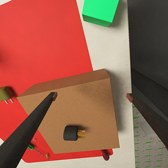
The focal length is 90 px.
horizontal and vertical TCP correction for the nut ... left 208 millimetres, down 279 millimetres
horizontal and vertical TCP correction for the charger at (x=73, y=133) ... left 34 millimetres, down 111 millimetres
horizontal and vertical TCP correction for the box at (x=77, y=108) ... left 26 millimetres, down 65 millimetres
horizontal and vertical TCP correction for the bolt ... right 71 millimetres, down 332 millimetres
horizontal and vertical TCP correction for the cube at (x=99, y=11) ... right 12 millimetres, up 108 millimetres
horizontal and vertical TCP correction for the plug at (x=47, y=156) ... left 175 millimetres, down 387 millimetres
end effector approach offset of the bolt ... 95 millimetres
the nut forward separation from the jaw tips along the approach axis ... 119 millimetres
